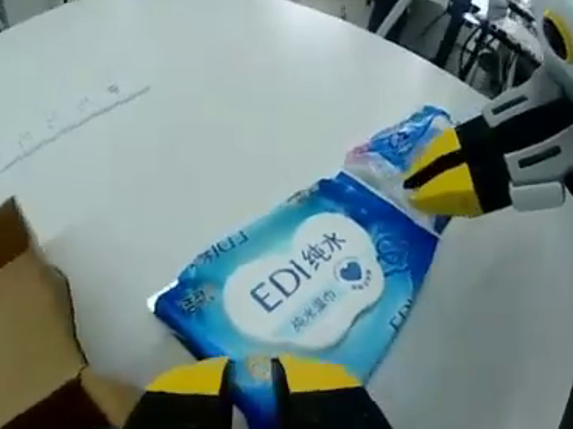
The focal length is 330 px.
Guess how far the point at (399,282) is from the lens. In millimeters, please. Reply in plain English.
Seen from the camera, the point at (399,282) lies at a depth of 204 millimeters.
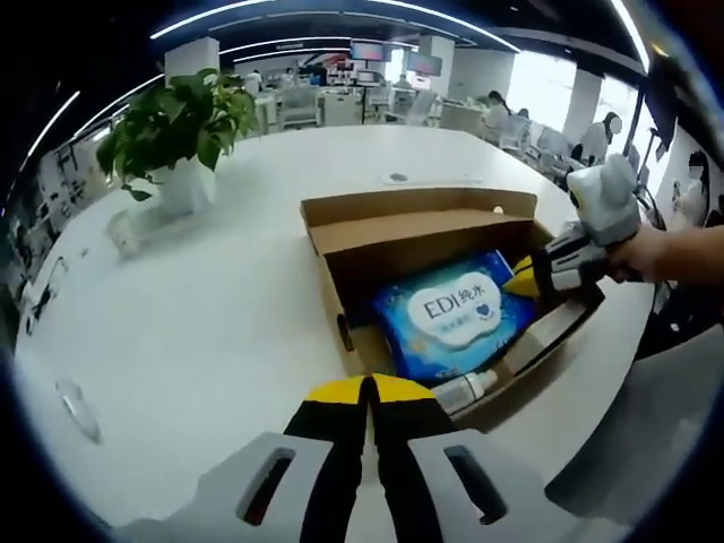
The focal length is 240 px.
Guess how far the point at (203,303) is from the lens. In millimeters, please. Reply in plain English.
Seen from the camera, the point at (203,303) lies at a depth of 256 millimeters.
